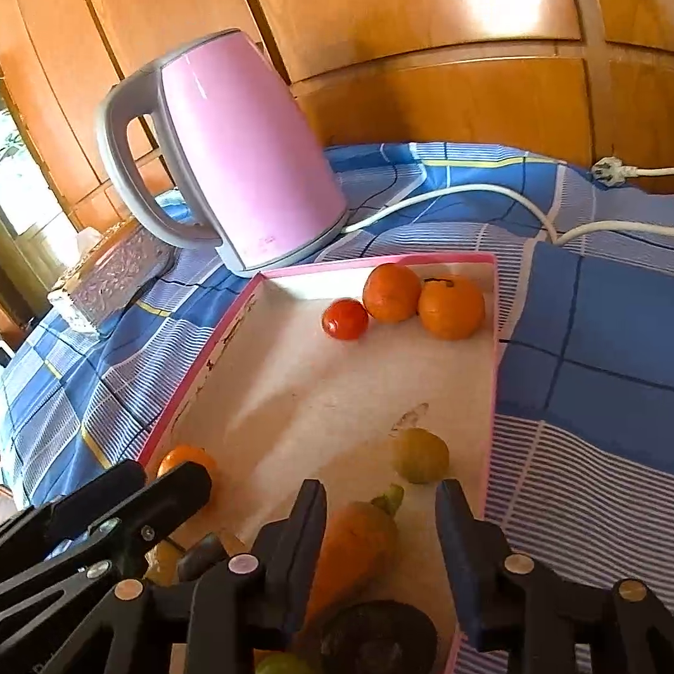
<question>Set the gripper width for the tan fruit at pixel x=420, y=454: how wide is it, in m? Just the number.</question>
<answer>0.025</answer>
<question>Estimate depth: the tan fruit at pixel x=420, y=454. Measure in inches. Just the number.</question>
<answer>6.7</answer>
